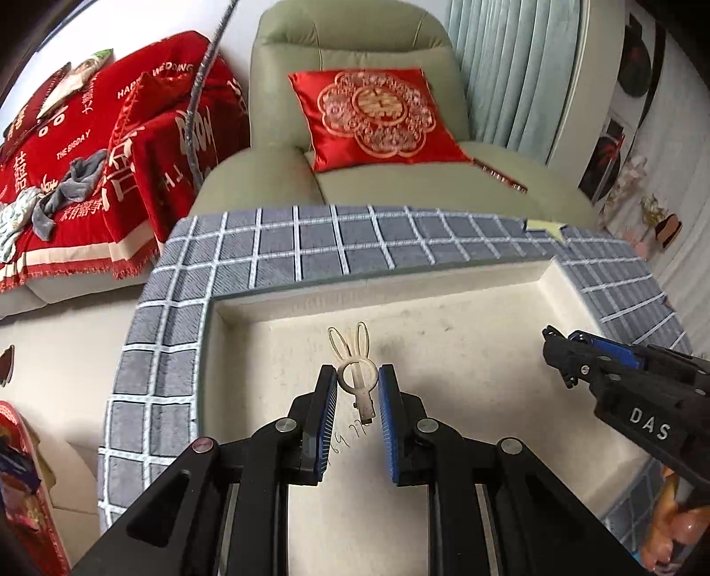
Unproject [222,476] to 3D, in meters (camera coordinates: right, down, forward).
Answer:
(-0.039, 0.049, 0.060)

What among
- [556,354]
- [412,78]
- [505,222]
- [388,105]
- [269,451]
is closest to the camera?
[269,451]

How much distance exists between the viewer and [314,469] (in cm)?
6.3

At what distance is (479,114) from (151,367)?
1241mm

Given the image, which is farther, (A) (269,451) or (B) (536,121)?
(B) (536,121)

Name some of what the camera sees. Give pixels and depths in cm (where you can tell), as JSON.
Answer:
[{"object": "red embroidered cushion", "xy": [377, 118], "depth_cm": 55.9}, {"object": "red wedding throw", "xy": [89, 146]}]

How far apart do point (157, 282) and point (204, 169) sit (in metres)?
0.71

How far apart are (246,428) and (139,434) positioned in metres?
0.08

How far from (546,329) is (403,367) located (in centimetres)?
10.2

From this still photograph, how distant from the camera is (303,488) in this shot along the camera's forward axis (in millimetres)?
121

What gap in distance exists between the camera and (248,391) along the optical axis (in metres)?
0.15

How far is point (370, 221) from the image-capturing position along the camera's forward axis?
27.1 centimetres

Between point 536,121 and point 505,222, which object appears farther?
point 536,121

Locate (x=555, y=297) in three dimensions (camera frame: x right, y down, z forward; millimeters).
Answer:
(187, -6, 211)

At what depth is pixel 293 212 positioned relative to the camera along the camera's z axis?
0.891 feet

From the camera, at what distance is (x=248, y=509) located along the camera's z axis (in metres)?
0.04

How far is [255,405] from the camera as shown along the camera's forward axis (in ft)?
0.49

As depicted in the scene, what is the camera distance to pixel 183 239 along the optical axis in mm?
240
